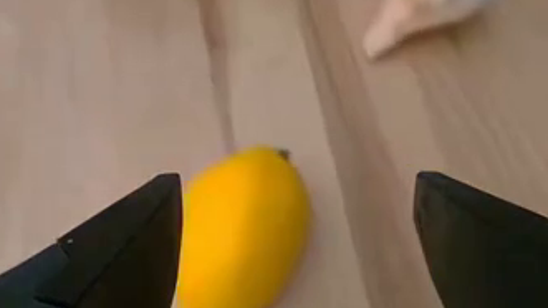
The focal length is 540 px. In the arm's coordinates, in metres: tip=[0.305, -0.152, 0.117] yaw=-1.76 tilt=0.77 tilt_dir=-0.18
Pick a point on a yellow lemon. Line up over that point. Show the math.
Yellow lemon: pixel (245, 232)
Going straight down, the gripper lands at: (280, 266)
Offset right in the picture ≈ -0.011 m
Offset up in the picture ≈ 0.010 m
Picture right, in the arm's axes = (cos(yaw), sin(yaw)) = (cos(-1.76), sin(-1.76)) = (-0.188, -0.982)
Picture up, in the arm's axes = (-sin(yaw), cos(yaw)) = (0.982, -0.188)
Move = offset right × picture right + offset up × picture up = -0.011 × (-0.188, -0.982) + 0.010 × (0.982, -0.188) = (0.012, 0.009) m
Goal = tip + move = (0.305, -0.152) + (0.012, 0.009) = (0.317, -0.143) m
Distance to move = √(0.012² + 0.009²) = 0.015 m
Lined up before moving (within 0.02 m)? 0.015 < 0.02, so yes
